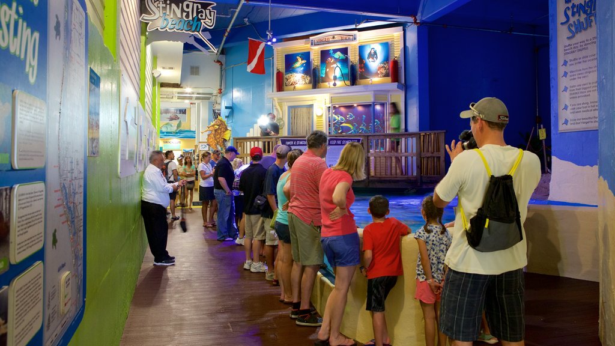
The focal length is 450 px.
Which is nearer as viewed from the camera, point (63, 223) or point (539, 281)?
point (63, 223)

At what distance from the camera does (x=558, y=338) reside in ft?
12.6

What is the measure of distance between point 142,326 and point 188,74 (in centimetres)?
2154

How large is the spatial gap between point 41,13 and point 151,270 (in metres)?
6.03

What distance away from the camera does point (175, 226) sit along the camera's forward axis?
36.6ft

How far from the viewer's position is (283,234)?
4.84 metres

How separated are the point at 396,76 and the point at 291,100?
4.61 metres

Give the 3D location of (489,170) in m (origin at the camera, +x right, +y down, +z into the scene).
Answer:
(0.97, -0.01, 2.38)

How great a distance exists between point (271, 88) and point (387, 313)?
18.3 metres

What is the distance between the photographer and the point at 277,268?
536 centimetres

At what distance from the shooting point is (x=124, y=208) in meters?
4.19

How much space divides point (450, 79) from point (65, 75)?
16.5m

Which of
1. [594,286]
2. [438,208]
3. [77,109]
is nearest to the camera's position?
[77,109]

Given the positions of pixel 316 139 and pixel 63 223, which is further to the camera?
pixel 316 139

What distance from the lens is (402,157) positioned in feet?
46.0

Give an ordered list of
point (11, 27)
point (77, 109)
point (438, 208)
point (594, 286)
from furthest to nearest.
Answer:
point (594, 286) → point (438, 208) → point (77, 109) → point (11, 27)

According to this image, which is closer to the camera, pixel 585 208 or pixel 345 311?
pixel 345 311

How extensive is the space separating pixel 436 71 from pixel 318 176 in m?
13.8

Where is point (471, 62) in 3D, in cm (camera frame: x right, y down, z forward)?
(605, -408, 1661)

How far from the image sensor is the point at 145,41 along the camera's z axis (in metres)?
8.48

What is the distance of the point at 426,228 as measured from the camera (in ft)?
11.0

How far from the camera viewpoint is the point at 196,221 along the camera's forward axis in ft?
39.7

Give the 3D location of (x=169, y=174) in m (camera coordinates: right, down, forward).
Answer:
(-3.79, 0.04, 12.28)
